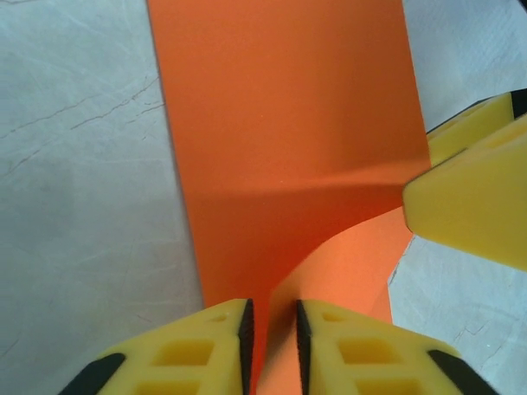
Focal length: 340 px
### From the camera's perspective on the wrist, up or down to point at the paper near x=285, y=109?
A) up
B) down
A

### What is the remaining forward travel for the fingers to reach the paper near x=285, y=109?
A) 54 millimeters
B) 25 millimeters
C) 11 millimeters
A

